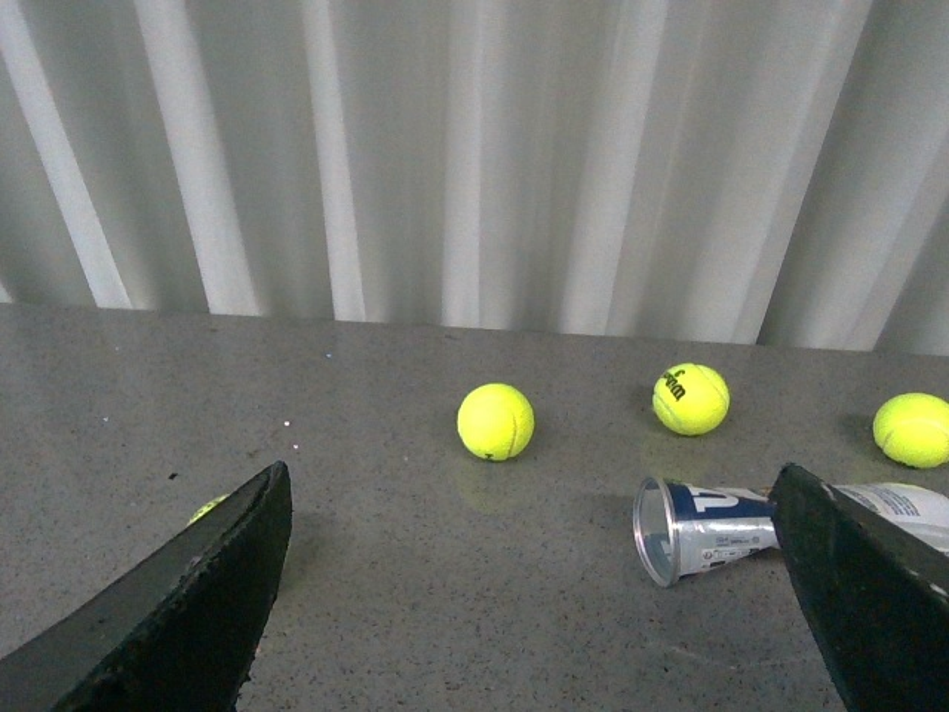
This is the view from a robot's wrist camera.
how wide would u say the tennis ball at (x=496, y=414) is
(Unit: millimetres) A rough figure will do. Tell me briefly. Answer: 65 millimeters or so.
